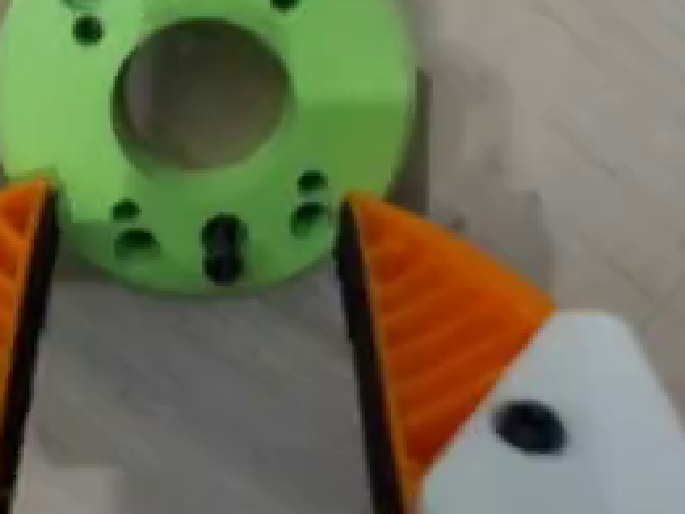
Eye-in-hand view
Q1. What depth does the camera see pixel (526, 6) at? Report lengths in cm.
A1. 21.6 centimetres

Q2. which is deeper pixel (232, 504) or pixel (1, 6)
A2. pixel (232, 504)

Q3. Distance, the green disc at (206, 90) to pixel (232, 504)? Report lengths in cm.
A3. 11.0 centimetres

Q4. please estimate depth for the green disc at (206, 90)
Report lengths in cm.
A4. 20.9 centimetres

